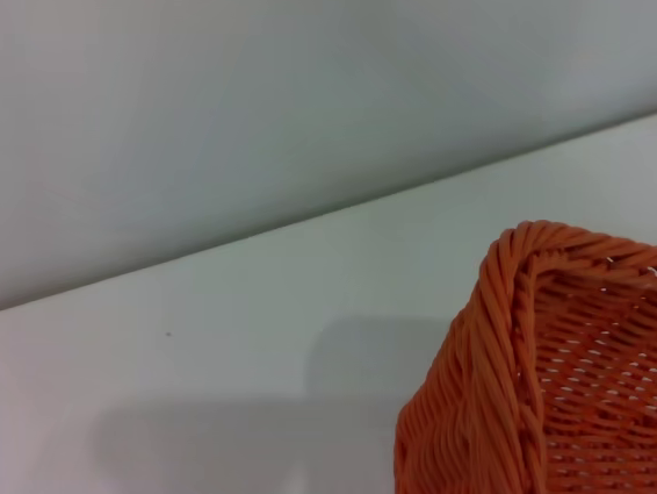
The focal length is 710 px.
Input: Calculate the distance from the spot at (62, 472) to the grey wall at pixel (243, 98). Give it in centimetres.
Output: 20.5
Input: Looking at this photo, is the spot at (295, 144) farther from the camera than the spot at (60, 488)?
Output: Yes.
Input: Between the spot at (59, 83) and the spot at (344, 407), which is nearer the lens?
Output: spot at (59, 83)
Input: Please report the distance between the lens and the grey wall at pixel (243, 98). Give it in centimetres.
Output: 36.0
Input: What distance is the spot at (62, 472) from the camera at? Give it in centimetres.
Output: 34.5
